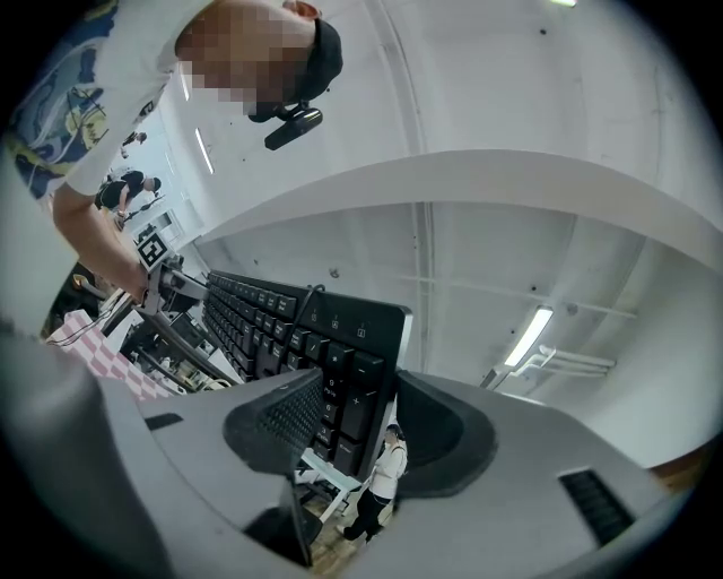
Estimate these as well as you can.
- What's farther from the viewpoint: the surface at 392,217 or the surface at 459,245?
- the surface at 392,217
- Calculate the distance from the surface at 343,189 to the surface at 423,347. Use metres.
- 3.95 metres
- Quick one: depth of the surface at 423,347? Use metres.
- 3.91 metres
- What's the z-distance of the surface at 362,222 from the camera? Use metres.
- 2.77 metres
- which of the surface at 343,189 and the surface at 450,258 does the camera see from farther away
- the surface at 450,258
